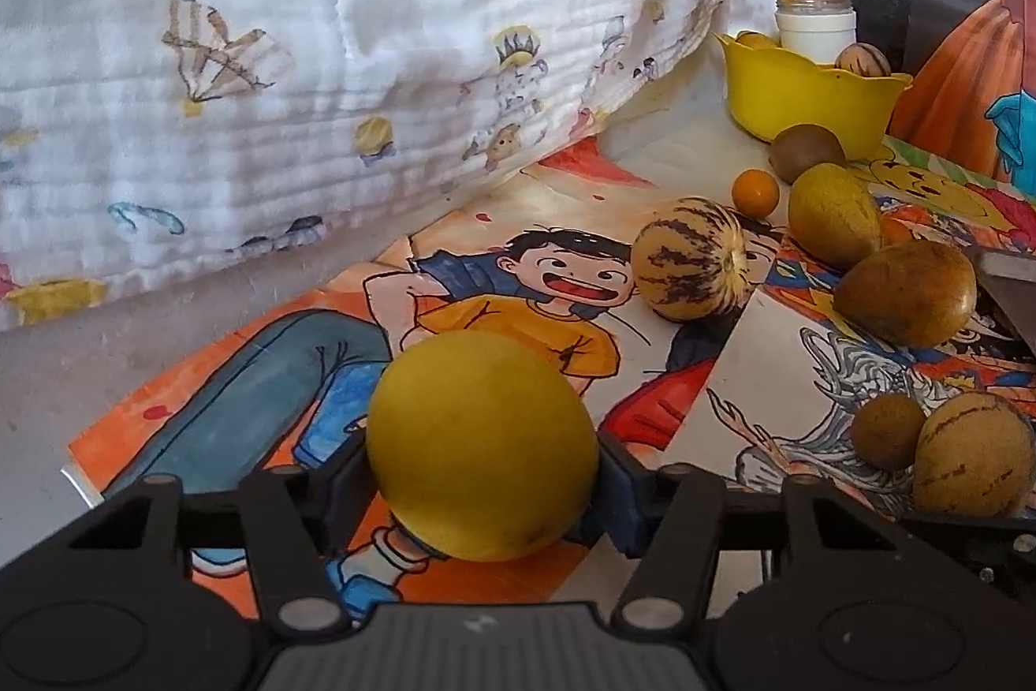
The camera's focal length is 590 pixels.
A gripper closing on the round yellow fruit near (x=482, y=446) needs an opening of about 50 millimeters.
